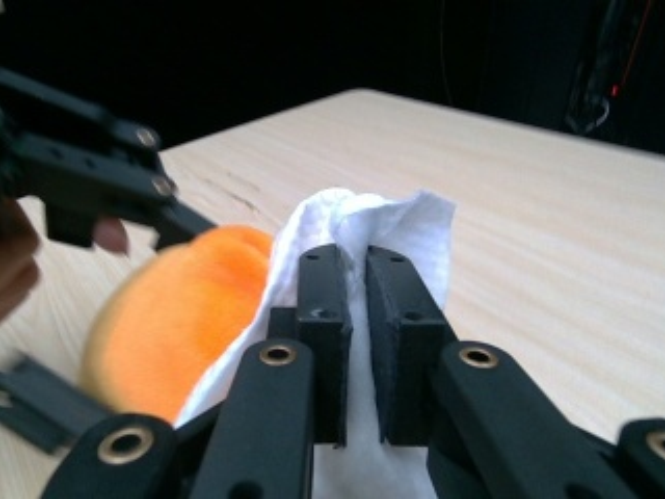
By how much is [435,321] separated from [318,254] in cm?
3.4

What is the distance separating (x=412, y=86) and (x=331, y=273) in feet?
4.936

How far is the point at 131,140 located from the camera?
0.156m

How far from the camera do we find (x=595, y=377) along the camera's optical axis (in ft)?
0.796

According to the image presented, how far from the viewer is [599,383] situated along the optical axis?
0.239 meters

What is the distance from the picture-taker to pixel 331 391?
75 mm

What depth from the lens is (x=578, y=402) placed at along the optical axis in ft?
0.755

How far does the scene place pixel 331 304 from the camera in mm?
78

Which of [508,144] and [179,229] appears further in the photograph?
[508,144]

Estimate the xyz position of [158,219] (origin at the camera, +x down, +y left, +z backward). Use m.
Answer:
(-0.010, 0.058, -0.147)

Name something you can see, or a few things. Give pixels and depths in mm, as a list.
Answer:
- white wet wipe (364, 223): 115 mm

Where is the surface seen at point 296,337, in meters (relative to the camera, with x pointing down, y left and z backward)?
(0.015, 0.006, -0.076)

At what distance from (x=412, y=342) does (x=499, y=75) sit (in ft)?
5.638

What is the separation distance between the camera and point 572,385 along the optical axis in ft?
0.783

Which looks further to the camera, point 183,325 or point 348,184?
point 348,184

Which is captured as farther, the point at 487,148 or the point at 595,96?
the point at 595,96

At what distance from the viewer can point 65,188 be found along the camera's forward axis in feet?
0.461

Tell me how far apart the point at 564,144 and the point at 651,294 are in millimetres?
253
